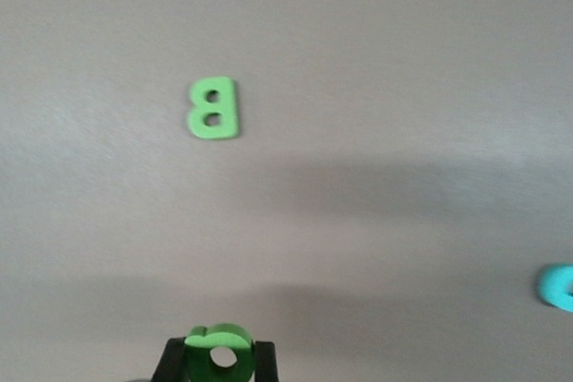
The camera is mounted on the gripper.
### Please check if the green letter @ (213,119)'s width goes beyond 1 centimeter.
yes

